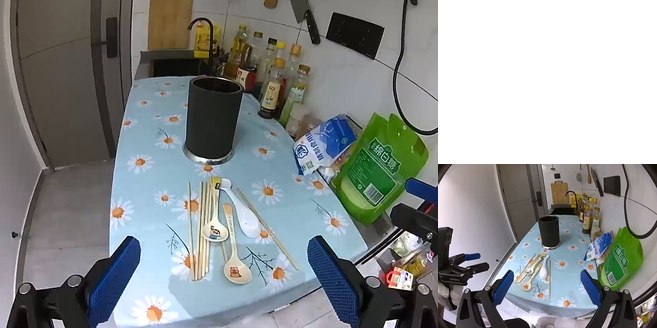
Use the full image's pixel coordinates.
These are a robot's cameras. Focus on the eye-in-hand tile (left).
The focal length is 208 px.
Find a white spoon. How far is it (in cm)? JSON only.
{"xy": [244, 213], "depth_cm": 34.4}
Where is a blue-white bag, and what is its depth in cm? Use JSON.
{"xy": [324, 146], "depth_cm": 46.1}
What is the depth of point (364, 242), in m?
0.35
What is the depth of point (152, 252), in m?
0.29
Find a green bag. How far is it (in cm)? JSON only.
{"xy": [378, 171], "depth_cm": 34.0}
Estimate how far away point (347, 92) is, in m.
0.42
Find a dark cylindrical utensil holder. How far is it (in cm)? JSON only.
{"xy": [213, 119], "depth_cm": 37.7}
